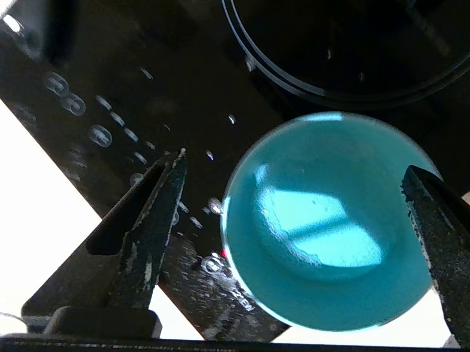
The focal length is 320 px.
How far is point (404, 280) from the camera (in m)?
0.180
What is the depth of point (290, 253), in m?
0.213
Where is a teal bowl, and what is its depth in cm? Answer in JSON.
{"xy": [327, 220], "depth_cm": 20.8}
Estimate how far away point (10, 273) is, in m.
0.257
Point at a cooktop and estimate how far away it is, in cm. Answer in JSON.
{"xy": [146, 59], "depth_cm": 21.9}
